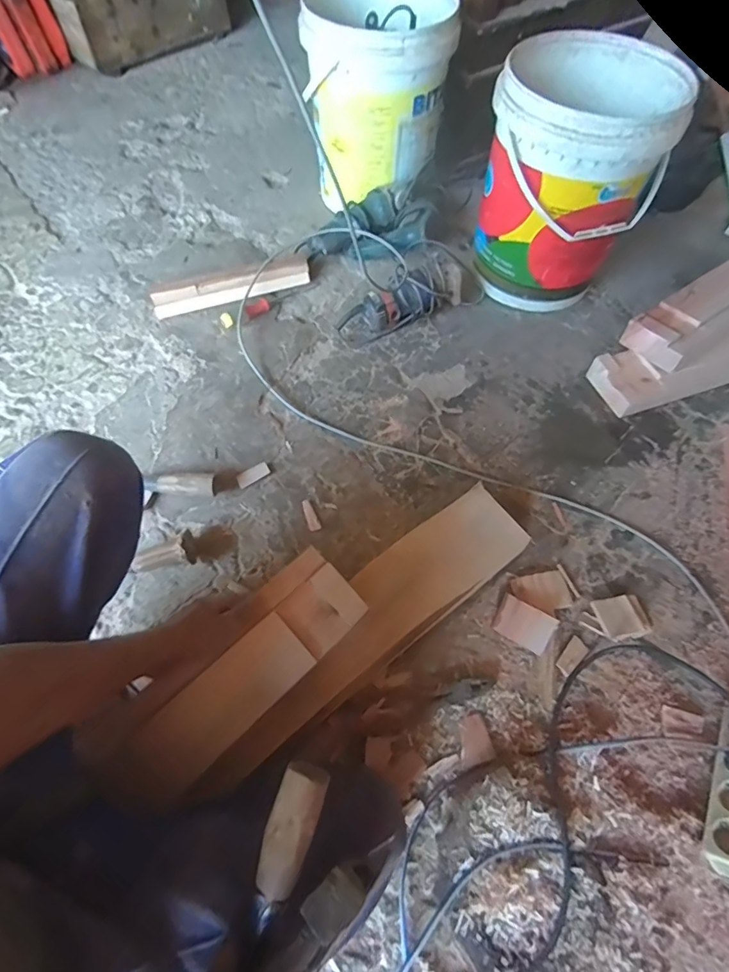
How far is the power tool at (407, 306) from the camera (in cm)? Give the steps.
Opposite edges: (343, 339), (461, 267)
True span across the line of sight: about 28.0 cm
Span in pixels = sqrt((461 - 343)^2 + (339 - 267)^2) = 138 px
Focal length: about 490 px
Distance = focal length * true span / span in pixels = 490 * 28.0 / 138 = 99.4 cm
